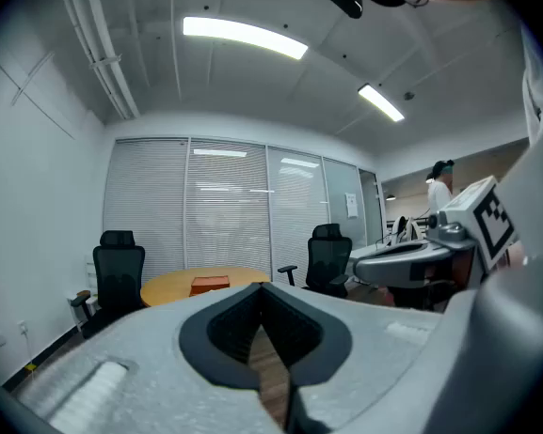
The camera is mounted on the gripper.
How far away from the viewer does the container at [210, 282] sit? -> 84 centimeters
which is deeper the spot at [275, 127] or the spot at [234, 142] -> the spot at [275, 127]
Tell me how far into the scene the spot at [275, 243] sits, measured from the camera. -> 196 centimeters
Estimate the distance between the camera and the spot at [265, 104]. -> 213 centimeters
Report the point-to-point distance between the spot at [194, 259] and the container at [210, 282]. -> 86 centimeters
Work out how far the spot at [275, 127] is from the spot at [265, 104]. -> 51 centimeters
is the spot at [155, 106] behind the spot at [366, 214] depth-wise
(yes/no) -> no
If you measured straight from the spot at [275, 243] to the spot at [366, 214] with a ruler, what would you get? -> 249 centimeters
